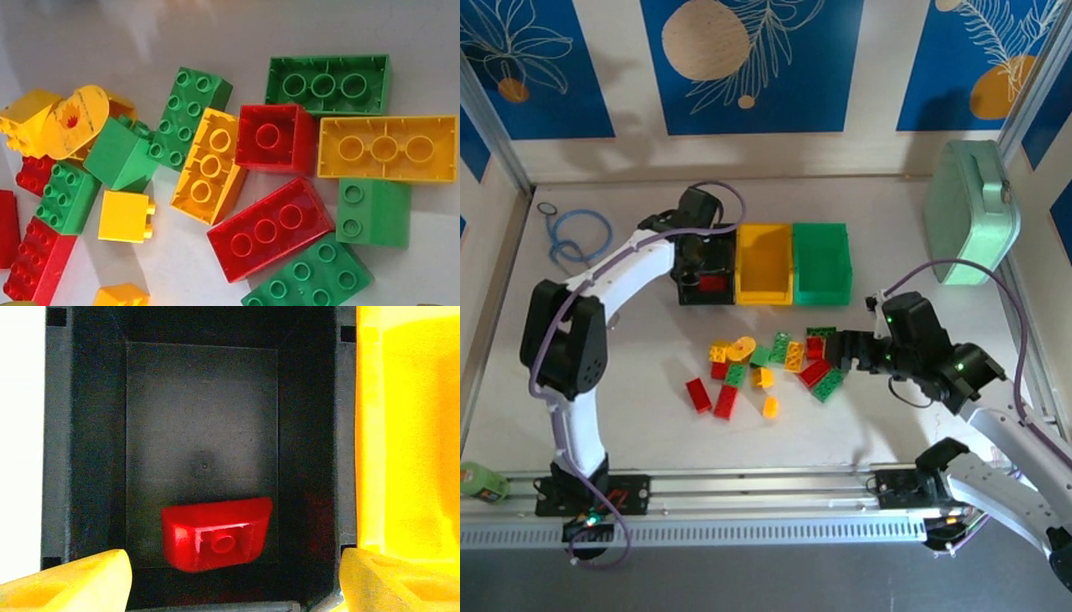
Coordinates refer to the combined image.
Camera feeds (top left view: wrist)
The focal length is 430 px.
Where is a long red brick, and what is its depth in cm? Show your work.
Pixel: (269, 227)
Edge pixels: (217, 260), (321, 200)
Size in the image = sqrt((321 - 217)^2 + (260 - 200)^2) = 120 px
True size: about 6.7 cm
Depth = focal length * true size / size in the image = 430 * 6.7 / 120 = 24.0 cm
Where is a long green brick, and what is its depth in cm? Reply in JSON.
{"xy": [307, 288], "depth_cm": 21.9}
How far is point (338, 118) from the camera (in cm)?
21.8
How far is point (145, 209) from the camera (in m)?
0.278
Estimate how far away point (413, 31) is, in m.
0.231
